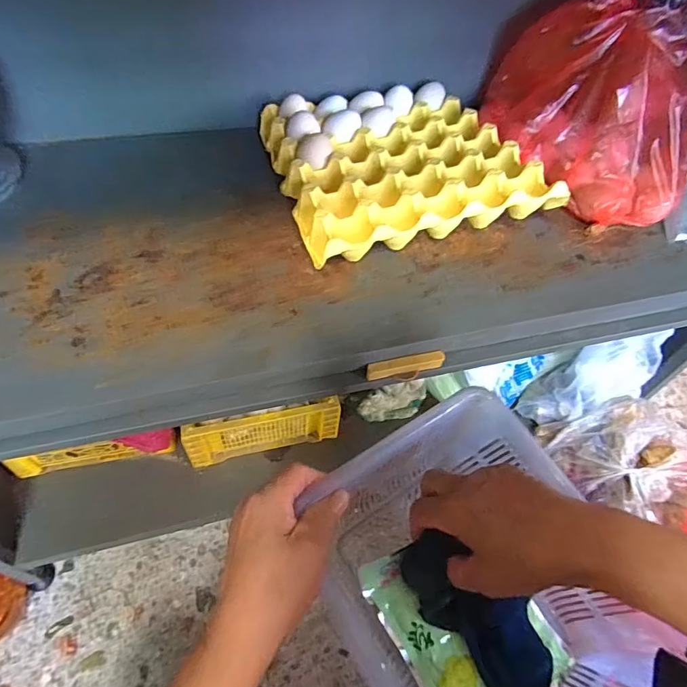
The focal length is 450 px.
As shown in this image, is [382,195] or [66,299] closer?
[66,299]

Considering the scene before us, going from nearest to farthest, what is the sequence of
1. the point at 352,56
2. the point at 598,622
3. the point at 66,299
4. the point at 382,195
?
1. the point at 598,622
2. the point at 66,299
3. the point at 382,195
4. the point at 352,56

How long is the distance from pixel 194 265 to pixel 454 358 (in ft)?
0.927

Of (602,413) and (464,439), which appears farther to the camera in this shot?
(602,413)

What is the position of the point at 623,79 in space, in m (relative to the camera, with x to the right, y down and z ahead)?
(0.311, -0.294, 0.508)

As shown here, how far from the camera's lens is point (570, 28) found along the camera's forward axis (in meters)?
0.545

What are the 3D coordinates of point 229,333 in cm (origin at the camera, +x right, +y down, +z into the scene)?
(-10.7, -0.9, 42.3)

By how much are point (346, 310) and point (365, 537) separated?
0.206 metres

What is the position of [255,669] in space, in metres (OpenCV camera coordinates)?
(-0.046, 0.171, 0.236)

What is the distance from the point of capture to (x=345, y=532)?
1.244ft

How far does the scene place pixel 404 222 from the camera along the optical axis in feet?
1.581

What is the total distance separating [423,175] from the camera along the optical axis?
0.517 metres

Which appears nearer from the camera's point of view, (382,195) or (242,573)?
(242,573)

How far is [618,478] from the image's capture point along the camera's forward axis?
0.637m

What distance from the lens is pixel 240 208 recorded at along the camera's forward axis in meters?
0.549

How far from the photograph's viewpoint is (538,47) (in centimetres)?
58.0

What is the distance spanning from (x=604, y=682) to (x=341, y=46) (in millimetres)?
778

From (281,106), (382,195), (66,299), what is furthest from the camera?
(281,106)

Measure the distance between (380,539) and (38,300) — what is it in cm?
38.1

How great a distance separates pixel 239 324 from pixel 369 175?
0.255 m

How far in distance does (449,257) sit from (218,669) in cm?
42.2

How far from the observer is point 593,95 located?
53.2 cm

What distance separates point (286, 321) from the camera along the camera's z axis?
0.434m
